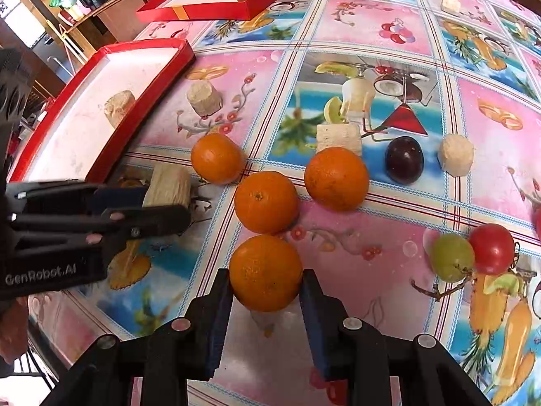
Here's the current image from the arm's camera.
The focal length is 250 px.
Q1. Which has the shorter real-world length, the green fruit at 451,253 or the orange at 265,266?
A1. the green fruit

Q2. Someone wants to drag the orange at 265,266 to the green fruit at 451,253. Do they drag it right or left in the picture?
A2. right

